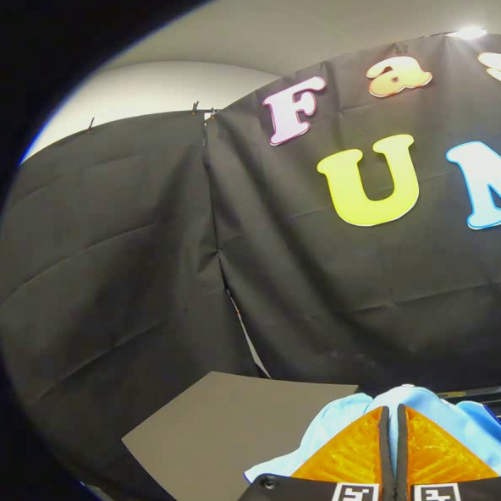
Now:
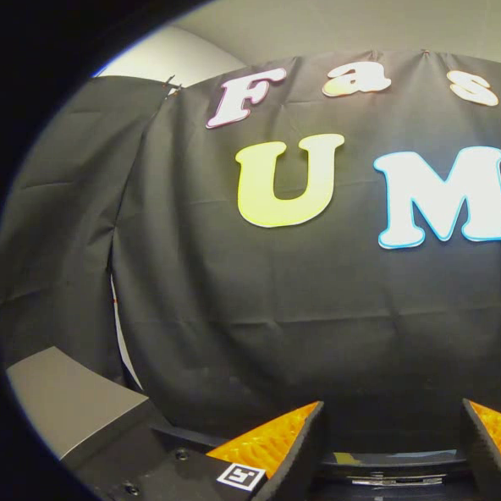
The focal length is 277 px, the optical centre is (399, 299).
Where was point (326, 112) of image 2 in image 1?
[384, 114]
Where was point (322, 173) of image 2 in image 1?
[404, 171]
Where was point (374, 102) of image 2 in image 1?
[425, 97]
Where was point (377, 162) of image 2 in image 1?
[448, 155]
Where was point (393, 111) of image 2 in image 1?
[446, 103]
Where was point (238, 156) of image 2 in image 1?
[319, 167]
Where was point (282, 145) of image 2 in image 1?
[357, 152]
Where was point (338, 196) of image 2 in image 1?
[423, 190]
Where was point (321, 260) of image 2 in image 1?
[424, 246]
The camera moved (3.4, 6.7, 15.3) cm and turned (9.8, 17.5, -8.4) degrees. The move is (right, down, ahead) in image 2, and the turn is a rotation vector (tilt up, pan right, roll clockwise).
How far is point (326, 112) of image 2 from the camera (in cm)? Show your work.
Same point in image 1: (384, 114)
Lens distortion: too large to triangulate
Estimated depth ≈ 65.4 cm
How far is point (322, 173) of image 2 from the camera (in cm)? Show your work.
Same point in image 1: (404, 171)
Lens distortion: too large to triangulate
Estimated depth ≈ 66.3 cm
